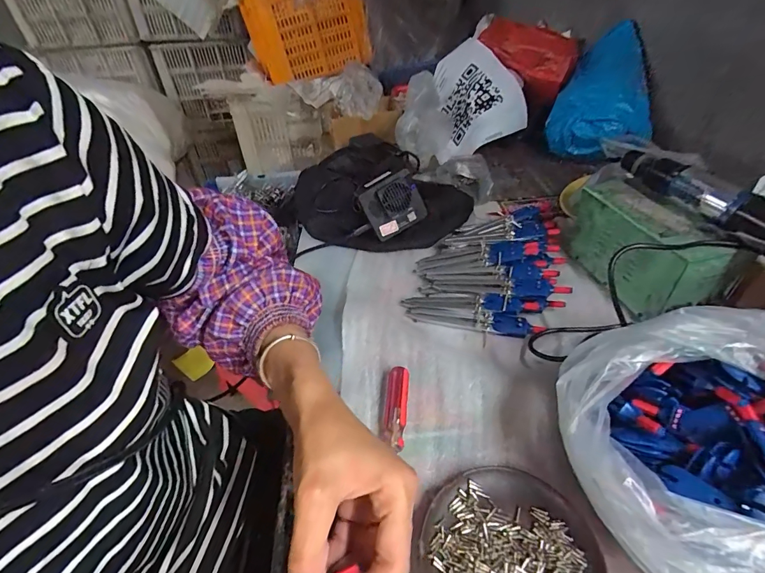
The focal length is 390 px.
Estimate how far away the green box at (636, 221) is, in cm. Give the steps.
Opposite edges: (582, 187), (723, 288)
Physical size ≈ 20.3 cm
Size in the image = √((723 − 582)² + (288 − 187)²) = 173 px
Depth = focal length × physical size / size in the image = 390 × 20.3 / 173 = 45.8 cm
